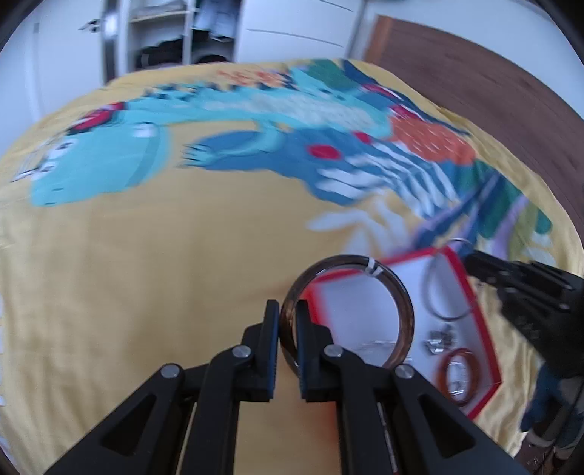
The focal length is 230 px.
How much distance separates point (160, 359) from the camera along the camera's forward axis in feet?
0.511

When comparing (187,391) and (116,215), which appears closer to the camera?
(187,391)

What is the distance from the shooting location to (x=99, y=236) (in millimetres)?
204

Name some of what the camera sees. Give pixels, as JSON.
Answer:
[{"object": "brown bangle", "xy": [402, 321]}]

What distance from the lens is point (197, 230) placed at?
0.789ft

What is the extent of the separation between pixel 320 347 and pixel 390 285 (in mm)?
57

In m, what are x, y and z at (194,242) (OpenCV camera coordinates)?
(-0.103, 0.005, 0.231)

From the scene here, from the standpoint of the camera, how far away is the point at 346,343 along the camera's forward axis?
0.637 ft

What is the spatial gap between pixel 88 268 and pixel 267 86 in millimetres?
679

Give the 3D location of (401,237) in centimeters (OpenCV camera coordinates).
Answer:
(14.9, -0.1, 29.3)

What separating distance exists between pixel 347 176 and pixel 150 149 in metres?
0.334

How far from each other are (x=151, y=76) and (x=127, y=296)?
34.73 inches

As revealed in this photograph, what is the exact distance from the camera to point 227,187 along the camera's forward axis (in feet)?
0.945

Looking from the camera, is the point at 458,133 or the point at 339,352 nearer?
the point at 339,352

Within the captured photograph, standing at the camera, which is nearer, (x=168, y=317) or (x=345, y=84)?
(x=168, y=317)

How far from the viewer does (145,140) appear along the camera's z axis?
34.0cm

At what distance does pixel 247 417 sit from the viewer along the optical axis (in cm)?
14.3

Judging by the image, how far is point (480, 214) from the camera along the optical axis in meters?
0.368
